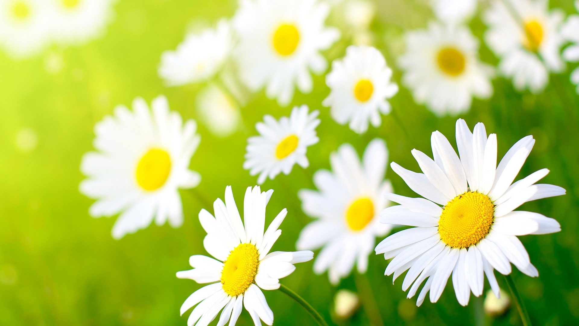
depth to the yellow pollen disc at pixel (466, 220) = 7.5in.
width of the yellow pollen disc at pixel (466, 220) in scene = 0.6in.
